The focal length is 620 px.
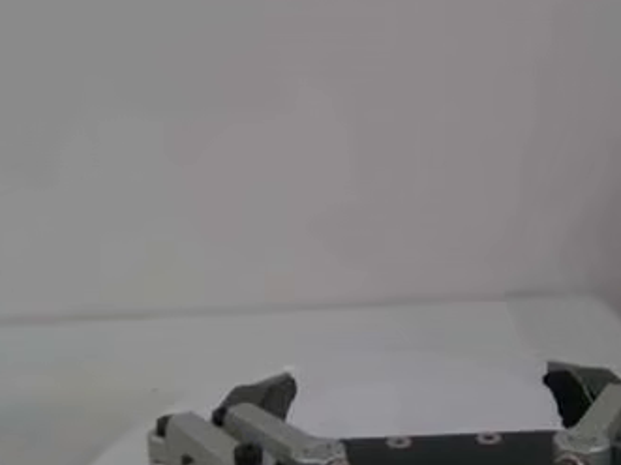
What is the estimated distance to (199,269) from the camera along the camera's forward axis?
25.65 inches

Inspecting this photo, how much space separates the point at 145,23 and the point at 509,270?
422 mm

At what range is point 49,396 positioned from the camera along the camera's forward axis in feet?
1.72

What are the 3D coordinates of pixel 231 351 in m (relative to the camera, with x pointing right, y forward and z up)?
(-0.070, 0.576, -0.108)

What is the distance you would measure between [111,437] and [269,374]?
0.13 metres

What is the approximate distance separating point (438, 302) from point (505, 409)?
241 mm

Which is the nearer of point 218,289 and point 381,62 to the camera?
point 381,62

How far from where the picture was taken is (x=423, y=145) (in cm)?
59.0

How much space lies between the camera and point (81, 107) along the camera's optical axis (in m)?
0.60

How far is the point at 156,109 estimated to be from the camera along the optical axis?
598mm

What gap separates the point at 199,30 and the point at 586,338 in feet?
1.46

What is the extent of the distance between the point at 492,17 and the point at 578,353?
12.13 inches

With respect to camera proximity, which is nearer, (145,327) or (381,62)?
(381,62)

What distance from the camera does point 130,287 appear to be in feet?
2.18

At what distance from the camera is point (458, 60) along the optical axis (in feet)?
1.84

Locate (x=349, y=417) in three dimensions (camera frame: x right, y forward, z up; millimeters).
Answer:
(28, 419, -126)

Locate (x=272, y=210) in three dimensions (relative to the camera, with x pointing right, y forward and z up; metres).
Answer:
(-0.035, 0.624, 0.021)

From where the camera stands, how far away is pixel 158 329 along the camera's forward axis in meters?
0.64

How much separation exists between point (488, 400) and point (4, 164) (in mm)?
498

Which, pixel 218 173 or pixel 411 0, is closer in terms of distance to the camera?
pixel 411 0

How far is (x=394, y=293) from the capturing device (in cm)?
64.5
